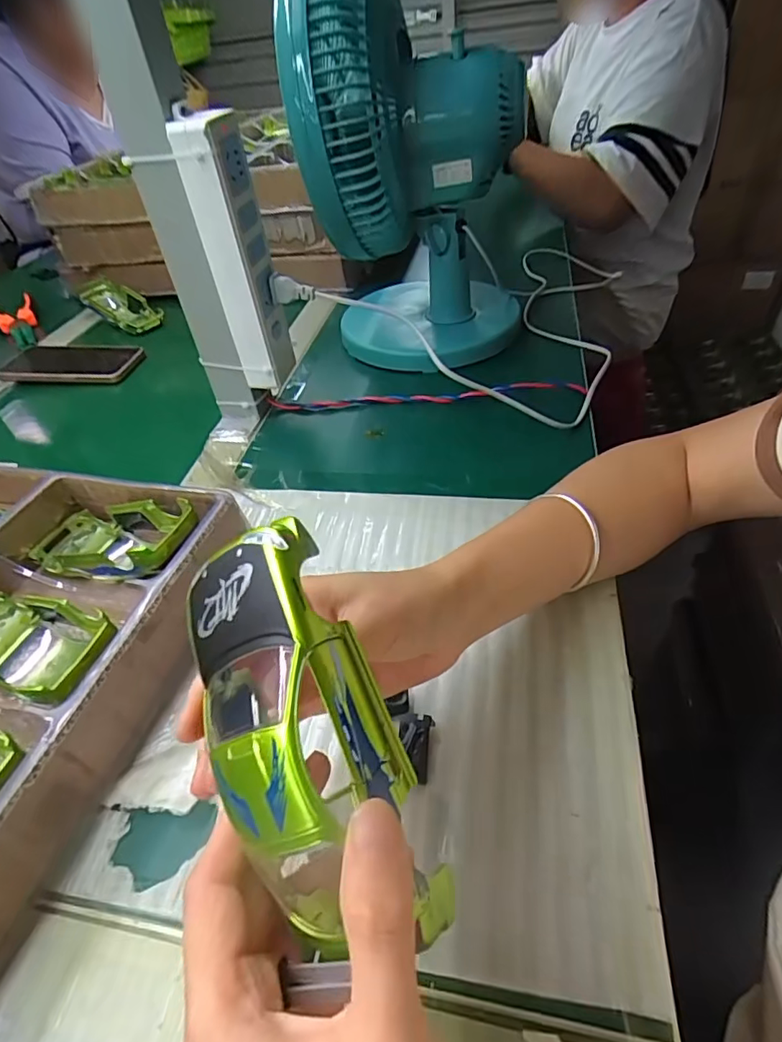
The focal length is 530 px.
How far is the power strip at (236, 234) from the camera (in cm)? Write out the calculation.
Endpoints: (202, 112), (273, 394)
Physical span ≈ 23.3 cm
Span in pixels = √((273 − 202)² + (394 − 112)²) = 291 px
Depth = focal length × physical span / span in pixels = 530 × 23.3 / 291 = 42.4 cm
